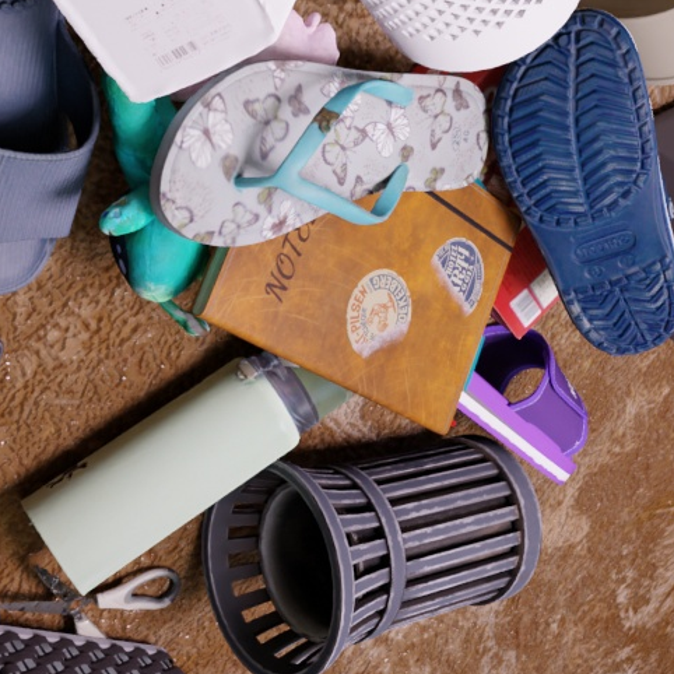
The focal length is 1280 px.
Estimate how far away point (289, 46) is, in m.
0.74
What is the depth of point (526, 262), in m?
0.91
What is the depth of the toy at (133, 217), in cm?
72.4
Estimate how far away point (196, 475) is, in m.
0.84
